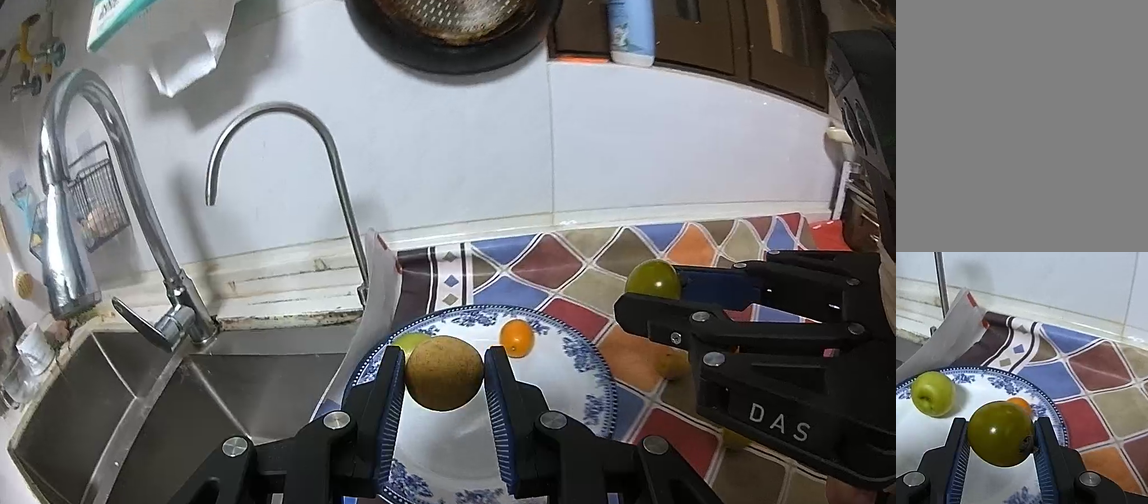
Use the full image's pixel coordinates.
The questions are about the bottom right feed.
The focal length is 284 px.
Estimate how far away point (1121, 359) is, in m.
0.346
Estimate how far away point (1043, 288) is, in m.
0.390
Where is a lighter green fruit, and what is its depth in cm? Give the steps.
Position in the image: (932, 393)
Edges: (910, 394), (956, 394)
Size in the image = 956 - 910 = 46 px
True size: about 4.9 cm
Distance = focal length * true size / size in the image = 284 * 4.9 / 46 = 30.3 cm
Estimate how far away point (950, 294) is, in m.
0.478
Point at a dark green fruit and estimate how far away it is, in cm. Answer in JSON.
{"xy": [999, 433], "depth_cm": 10.8}
